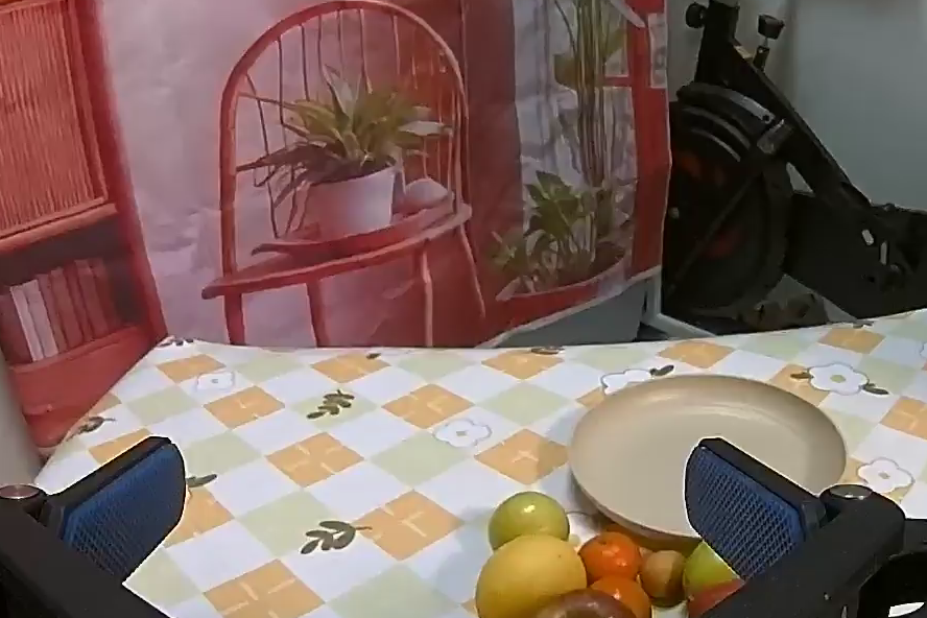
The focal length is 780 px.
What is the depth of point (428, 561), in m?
0.454
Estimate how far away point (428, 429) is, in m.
0.598
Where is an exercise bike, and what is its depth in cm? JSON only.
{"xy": [763, 204], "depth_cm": 144.5}
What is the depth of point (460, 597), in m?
0.422
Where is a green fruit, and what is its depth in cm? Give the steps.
Position in the image: (526, 515)
Endpoints: (489, 523), (566, 512)
Apparent span = sqrt((566 - 489)^2 + (523 - 512)^2) = 78 px
Physical span ≈ 4.5 cm
Distance from the camera = focal length * physical span / apparent span = 780 * 4.5 / 78 = 45.0 cm
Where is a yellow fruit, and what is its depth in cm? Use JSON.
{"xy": [531, 571], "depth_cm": 37.3}
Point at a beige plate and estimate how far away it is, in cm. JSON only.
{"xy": [631, 444], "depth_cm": 53.9}
